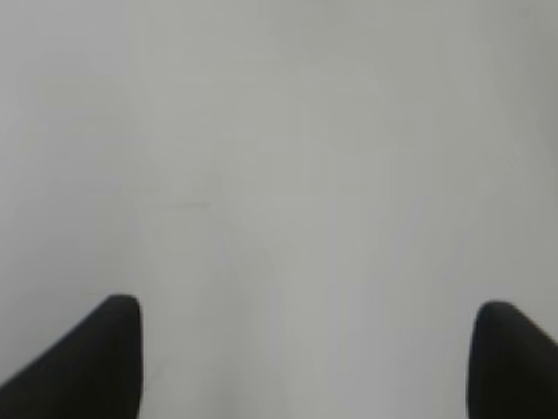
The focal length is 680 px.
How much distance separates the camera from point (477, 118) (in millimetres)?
452

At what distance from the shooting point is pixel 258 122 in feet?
1.42

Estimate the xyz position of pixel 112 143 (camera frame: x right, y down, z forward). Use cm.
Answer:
(-10.1, -4.1, 41.5)

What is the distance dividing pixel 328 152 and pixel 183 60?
121 millimetres

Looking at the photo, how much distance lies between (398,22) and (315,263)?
0.22 meters

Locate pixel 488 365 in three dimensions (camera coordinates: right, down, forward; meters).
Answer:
(0.034, 0.025, 0.112)

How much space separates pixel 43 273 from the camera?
0.36m

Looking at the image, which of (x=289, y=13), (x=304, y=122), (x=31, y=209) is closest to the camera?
(x=31, y=209)

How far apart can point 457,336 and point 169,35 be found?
275mm

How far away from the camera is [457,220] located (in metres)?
0.41

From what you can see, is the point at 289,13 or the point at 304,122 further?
the point at 289,13

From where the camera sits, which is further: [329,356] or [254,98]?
[254,98]

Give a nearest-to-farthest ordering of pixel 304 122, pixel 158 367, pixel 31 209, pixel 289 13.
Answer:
pixel 158 367
pixel 31 209
pixel 304 122
pixel 289 13

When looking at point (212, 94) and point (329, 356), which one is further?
point (212, 94)

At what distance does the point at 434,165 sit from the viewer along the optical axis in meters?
0.43

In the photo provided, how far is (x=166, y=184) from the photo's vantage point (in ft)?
1.32

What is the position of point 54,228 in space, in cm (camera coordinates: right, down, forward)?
(-12.3, 1.0, 38.0)

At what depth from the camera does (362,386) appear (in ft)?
1.14

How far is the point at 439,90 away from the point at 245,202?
0.17 metres

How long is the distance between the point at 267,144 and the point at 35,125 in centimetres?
14.1

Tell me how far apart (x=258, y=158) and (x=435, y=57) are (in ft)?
0.53

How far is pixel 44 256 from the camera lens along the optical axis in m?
0.37

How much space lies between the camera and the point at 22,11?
18.46 inches
